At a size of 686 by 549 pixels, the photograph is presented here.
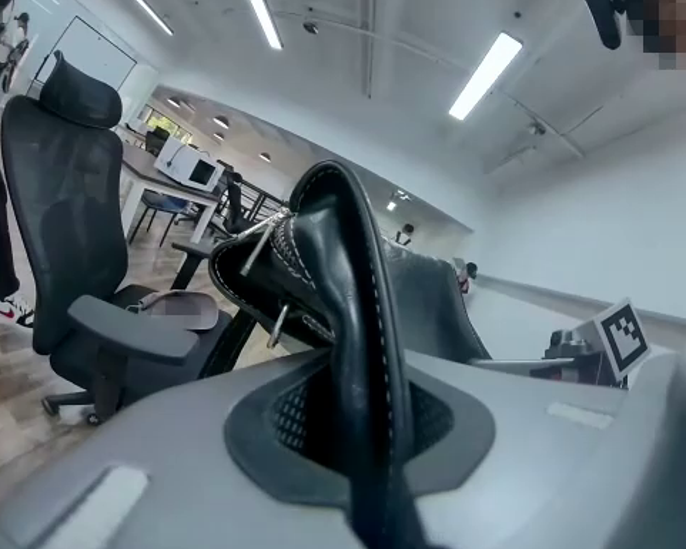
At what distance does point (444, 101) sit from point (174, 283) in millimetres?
3524

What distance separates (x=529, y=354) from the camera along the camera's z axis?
1621mm

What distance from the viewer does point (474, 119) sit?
218.2cm

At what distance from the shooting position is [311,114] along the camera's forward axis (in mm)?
2994

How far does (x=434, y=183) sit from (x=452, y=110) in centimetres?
134.2

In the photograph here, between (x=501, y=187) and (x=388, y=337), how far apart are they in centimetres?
403.1

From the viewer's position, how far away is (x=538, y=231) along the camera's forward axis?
1910mm

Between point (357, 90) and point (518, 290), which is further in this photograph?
point (357, 90)

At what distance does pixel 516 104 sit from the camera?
4.377 feet

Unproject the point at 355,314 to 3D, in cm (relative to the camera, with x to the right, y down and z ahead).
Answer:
(0.5, 1.7, 9.1)

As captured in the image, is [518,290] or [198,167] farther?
[518,290]

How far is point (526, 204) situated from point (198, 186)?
3592 millimetres

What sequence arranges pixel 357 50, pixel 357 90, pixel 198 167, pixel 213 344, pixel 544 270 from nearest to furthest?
1. pixel 213 344
2. pixel 198 167
3. pixel 544 270
4. pixel 357 50
5. pixel 357 90

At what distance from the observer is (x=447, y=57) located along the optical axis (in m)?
1.419

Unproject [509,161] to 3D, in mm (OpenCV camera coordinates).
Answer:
(2437, -1568, 2367)

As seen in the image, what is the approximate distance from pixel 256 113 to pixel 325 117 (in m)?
1.322

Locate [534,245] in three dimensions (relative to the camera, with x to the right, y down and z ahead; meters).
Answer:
(2.158, -0.258, 1.934)

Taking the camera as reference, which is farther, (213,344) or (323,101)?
(323,101)

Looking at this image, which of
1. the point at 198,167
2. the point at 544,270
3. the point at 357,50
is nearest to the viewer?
the point at 198,167

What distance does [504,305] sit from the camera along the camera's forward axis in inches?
86.26

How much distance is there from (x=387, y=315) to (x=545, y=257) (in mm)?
2675

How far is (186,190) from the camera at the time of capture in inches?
45.55

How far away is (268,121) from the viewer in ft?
10.069
